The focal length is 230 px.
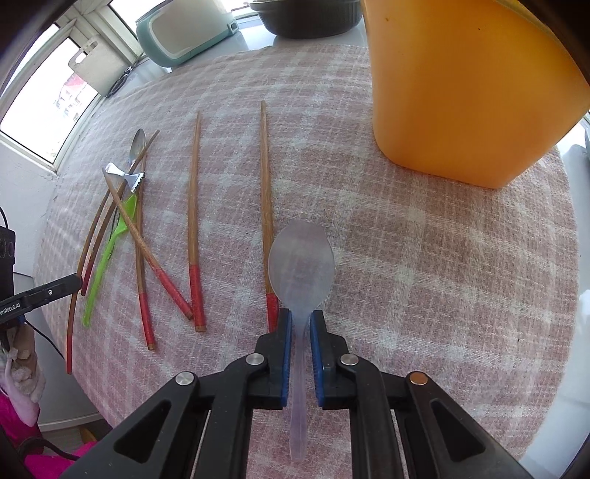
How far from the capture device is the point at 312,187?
5.87 inches

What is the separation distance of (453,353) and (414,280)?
55 millimetres

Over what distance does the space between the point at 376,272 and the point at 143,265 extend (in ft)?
0.617

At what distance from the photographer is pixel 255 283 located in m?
0.143

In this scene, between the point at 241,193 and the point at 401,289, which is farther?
the point at 241,193

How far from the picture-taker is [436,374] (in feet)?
0.347

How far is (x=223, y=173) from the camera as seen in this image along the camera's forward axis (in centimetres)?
16.8

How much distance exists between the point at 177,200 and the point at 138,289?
0.085 meters

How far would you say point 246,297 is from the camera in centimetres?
14.2

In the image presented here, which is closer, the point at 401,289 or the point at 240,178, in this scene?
the point at 401,289

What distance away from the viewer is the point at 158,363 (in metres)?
0.146

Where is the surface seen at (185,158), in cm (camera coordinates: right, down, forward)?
(-10.8, -9.4, 18.4)

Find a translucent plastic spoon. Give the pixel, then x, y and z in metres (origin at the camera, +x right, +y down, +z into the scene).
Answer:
(302,265), at (0.003, 0.006, 0.138)

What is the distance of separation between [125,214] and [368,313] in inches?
9.17

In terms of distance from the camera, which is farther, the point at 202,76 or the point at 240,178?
the point at 202,76

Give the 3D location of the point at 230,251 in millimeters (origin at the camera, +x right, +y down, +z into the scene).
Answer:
(-46, -4, 152)

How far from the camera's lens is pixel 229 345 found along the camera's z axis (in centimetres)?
13.8

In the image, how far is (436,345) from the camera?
0.111 metres

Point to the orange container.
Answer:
[464, 91]
